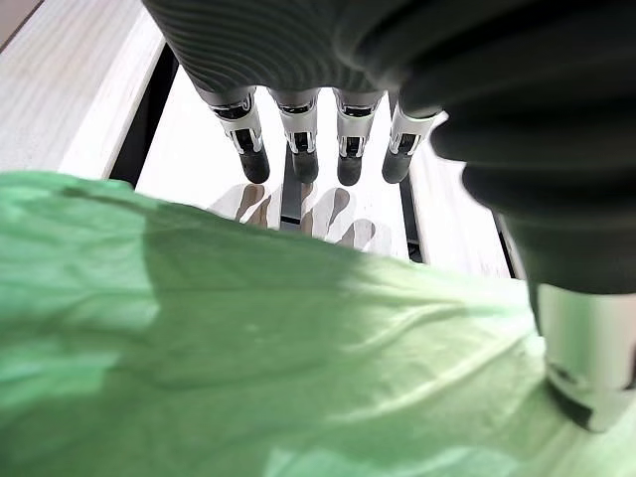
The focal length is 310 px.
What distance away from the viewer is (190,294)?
0.332 ft

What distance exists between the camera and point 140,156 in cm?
17.3

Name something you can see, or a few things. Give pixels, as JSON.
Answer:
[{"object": "green leaf", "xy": [298, 348]}]

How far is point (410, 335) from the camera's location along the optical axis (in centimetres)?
11.0

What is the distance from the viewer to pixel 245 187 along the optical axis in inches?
7.53

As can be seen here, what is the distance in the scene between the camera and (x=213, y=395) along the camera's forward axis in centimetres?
7.9

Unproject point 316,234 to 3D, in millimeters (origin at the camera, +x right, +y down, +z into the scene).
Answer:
(-5, -14, 194)

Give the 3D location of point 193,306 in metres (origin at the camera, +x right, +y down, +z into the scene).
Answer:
(-0.042, 0.016, 0.098)

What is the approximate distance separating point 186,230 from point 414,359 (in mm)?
98

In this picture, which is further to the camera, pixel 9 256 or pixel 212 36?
pixel 9 256

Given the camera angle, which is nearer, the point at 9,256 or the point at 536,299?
the point at 536,299

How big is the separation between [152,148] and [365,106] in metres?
0.131

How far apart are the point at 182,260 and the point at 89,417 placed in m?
0.052

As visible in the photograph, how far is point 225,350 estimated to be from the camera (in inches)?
3.56

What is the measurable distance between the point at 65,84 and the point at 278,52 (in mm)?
178

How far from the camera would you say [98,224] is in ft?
0.384

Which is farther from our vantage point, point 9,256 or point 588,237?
point 9,256

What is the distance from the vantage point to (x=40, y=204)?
0.122 m
